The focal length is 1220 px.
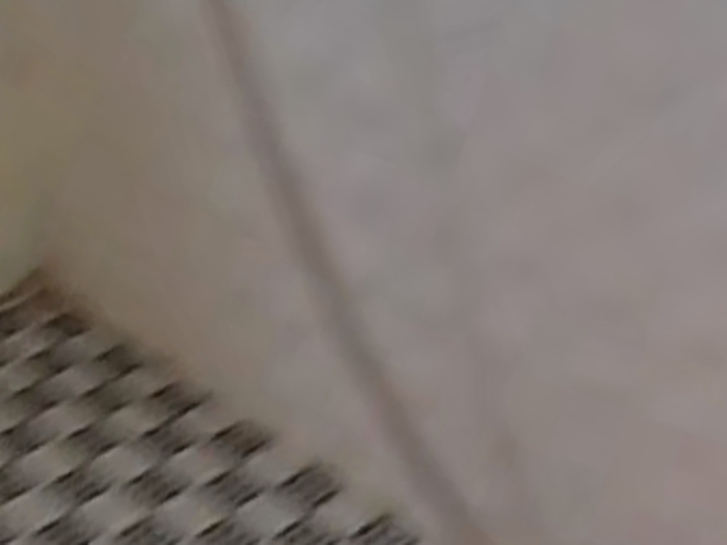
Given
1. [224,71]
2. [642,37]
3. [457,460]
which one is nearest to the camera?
[642,37]

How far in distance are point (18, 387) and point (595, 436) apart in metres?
0.53

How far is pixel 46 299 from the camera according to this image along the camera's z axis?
1052mm

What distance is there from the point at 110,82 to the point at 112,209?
0.384 ft

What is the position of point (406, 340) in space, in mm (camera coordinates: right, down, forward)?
(26, 41, 743)

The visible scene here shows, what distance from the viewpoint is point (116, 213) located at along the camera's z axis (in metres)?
1.08

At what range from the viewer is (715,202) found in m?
0.58

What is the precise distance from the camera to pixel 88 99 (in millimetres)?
1050

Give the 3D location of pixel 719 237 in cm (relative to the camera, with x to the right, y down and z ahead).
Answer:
(17.3, -1.7, 58.6)

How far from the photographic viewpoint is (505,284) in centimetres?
69.7

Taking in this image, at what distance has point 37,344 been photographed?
1.02 meters

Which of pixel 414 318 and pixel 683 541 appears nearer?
pixel 683 541

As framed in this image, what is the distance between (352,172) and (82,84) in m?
0.40

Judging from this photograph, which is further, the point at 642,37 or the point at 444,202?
the point at 444,202

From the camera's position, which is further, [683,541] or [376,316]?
[376,316]

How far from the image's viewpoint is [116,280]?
1.09 m

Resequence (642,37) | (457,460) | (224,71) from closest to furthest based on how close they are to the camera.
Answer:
(642,37)
(224,71)
(457,460)

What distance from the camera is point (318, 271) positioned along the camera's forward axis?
675 millimetres

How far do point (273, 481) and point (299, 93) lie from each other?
30.0cm

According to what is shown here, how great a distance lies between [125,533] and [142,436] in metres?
0.12

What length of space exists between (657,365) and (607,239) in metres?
0.07

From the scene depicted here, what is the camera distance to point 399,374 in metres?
0.74

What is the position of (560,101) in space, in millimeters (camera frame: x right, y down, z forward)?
(103, -89, 631)
